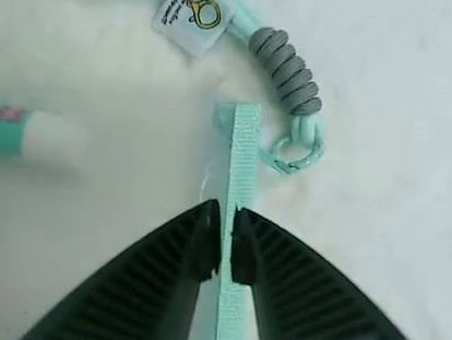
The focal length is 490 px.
hey, in this photo is the grey coil on the left or right side of the white tag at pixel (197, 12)?
Answer:
Right
Hey, in this wrist-cam shot, is the grey coil down or up from the white tag?
Answer:
Down
Does the grey coil measure over 3.6cm across? (yes/no)
Answer:
No
